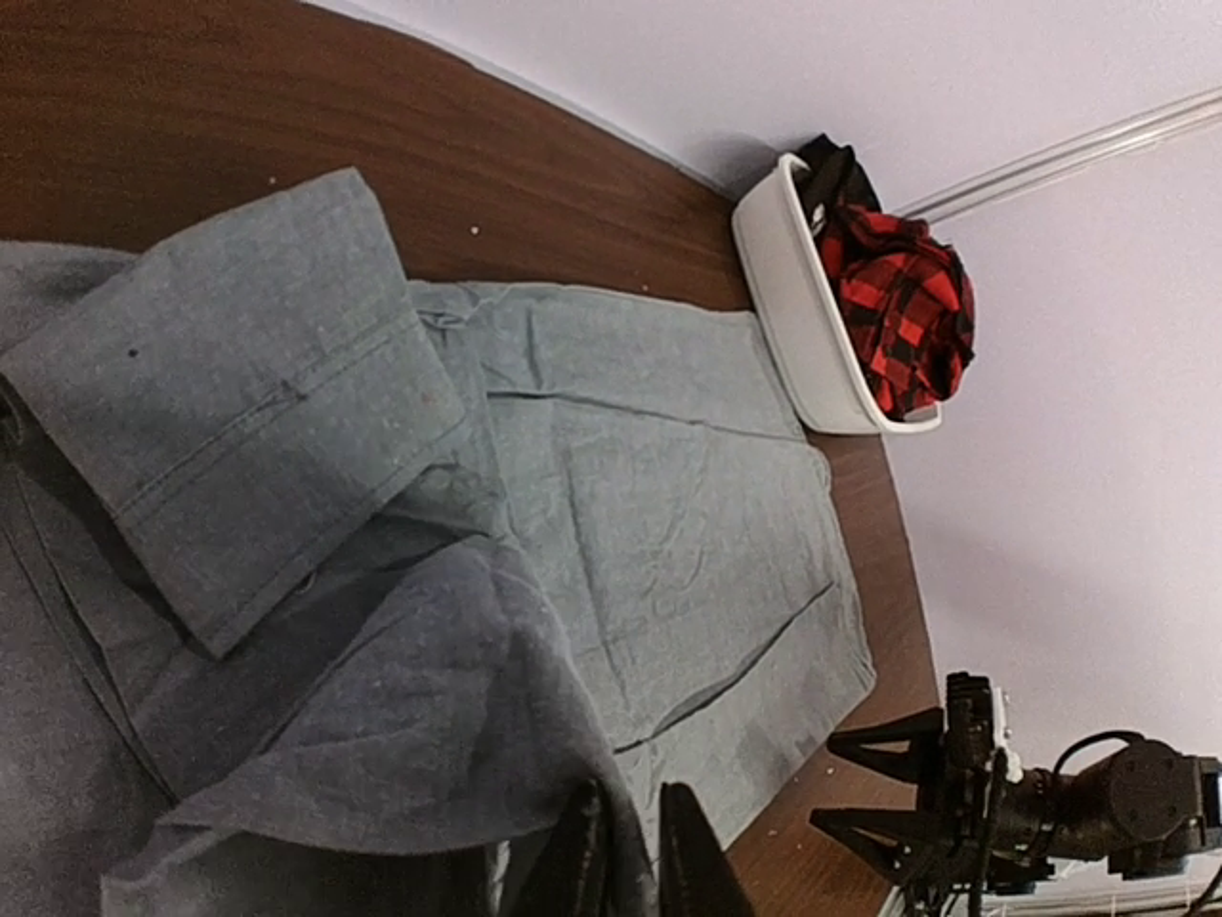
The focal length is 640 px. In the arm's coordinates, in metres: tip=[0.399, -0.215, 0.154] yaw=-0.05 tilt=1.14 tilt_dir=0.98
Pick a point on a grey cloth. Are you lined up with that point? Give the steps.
Grey cloth: at (503, 469)
Spot straight below the gripper: (407, 787)
Gap right in the image ~ 0.065 m
Gap up in the image ~ 0.132 m
Image right, in the arm's axes = (cos(yaw), sin(yaw)) = (cos(-0.05), sin(-0.05)) = (0.999, -0.050)
Image up, in the arm's axes = (-sin(yaw), cos(yaw)) = (0.050, 0.999)
Move = gap right * image right + gap up * image up = 0.065 * (0.999, -0.050) + 0.132 * (0.050, 0.999) = (0.072, 0.129) m
Goal = tip + move = (0.399, -0.215) + (0.072, 0.129) = (0.471, -0.086) m
Distance to move = sqrt(0.072**2 + 0.129**2) = 0.148 m
Lined up (within 0.02 m)? 0.148 >= 0.02, so no
